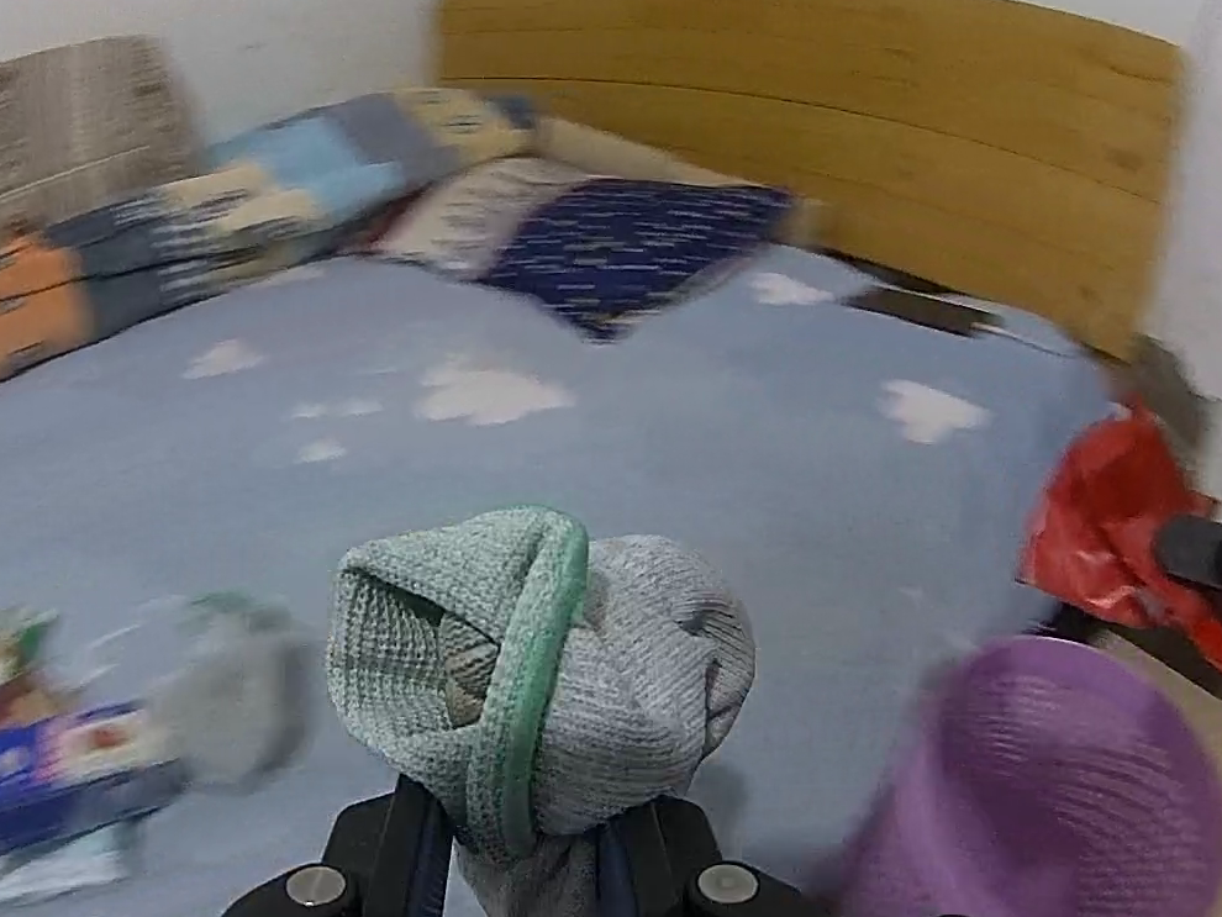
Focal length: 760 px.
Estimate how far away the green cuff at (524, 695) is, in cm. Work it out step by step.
True span ≈ 4.2 cm
Edges: (498, 831), (561, 514)
Span in the image = √((561 − 498)² + (831 − 514)²) = 323 px
Depth = focal length × true span ÷ span in the image = 760 × 4.2 ÷ 323 = 9.9 cm
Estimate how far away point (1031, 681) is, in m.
0.378
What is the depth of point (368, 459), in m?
0.558
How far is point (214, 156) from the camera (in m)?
1.078
